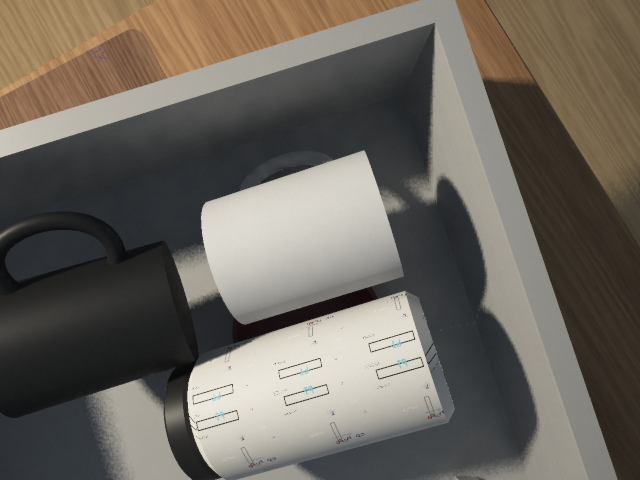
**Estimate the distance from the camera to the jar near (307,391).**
28.0 cm.

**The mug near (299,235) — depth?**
28.6 cm.

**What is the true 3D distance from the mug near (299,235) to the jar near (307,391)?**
8.1 cm.

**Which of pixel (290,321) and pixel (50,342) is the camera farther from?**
Pixel (290,321).

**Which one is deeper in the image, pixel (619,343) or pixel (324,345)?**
Pixel (619,343).

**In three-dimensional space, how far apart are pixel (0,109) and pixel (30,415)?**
22.4 cm.

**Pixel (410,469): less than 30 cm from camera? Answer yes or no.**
No.

